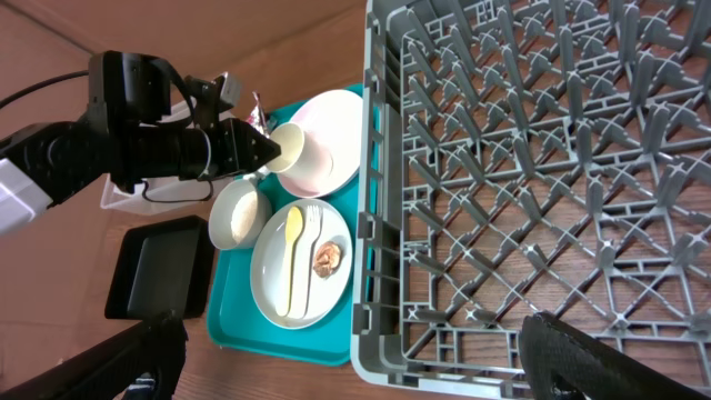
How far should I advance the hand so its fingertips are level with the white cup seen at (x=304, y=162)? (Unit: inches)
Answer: 15.9 in
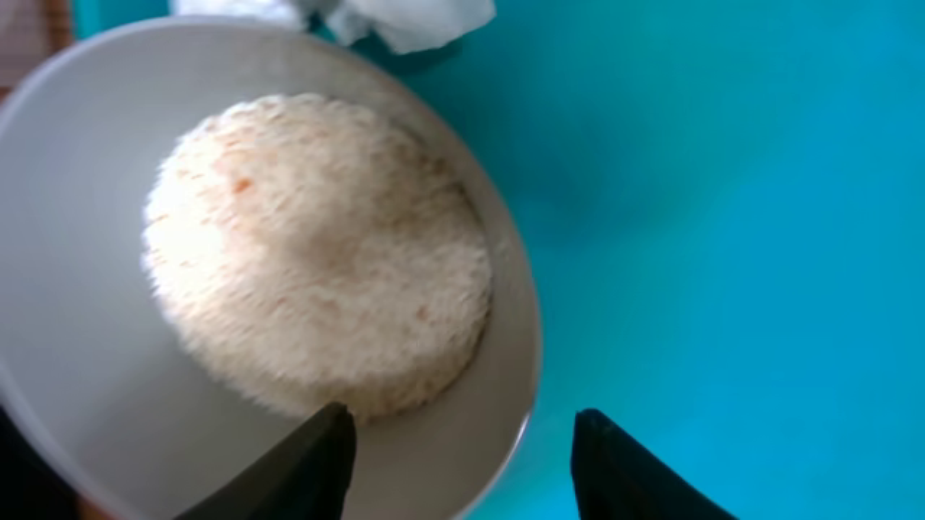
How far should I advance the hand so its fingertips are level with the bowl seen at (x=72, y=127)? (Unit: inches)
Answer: 1.3 in
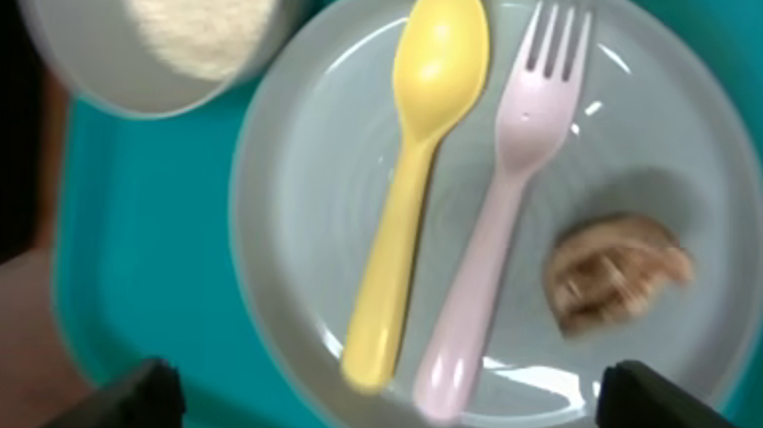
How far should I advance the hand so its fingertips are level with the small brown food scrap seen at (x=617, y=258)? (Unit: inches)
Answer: 4.1 in
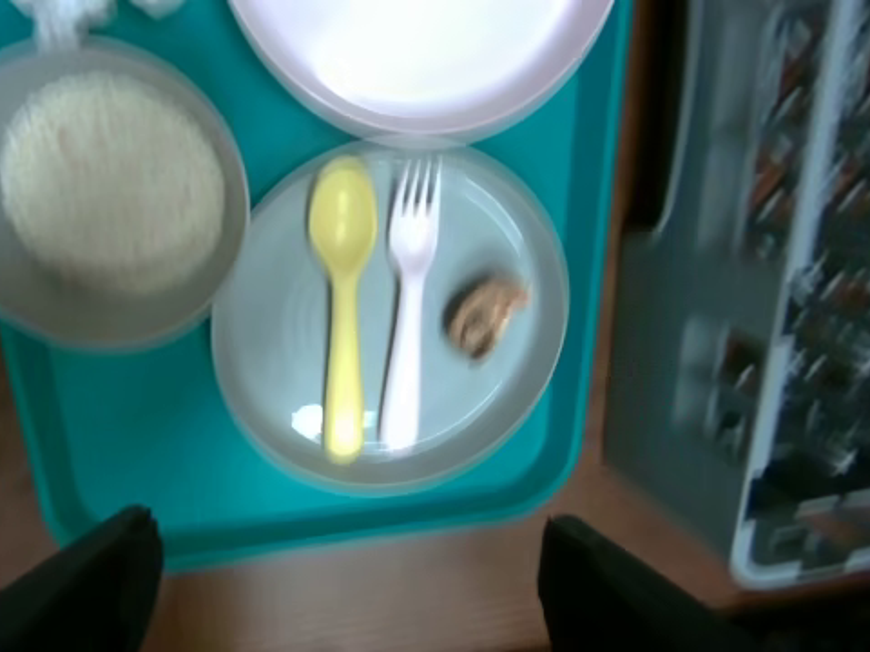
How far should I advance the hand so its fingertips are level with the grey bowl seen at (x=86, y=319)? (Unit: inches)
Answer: 6.5 in
